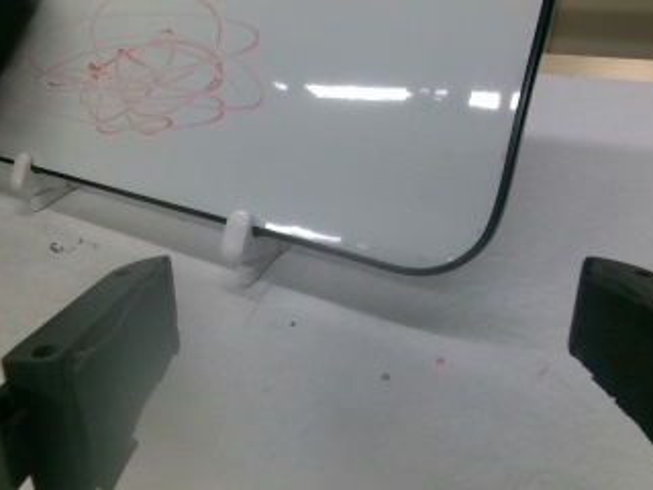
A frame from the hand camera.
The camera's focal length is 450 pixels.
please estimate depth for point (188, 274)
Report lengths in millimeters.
223 mm

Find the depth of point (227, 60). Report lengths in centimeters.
20.7 cm

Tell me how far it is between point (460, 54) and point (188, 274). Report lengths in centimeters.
15.8 cm

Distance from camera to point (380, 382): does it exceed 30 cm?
no

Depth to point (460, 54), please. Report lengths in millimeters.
162 mm

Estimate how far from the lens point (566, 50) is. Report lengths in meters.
1.326 m

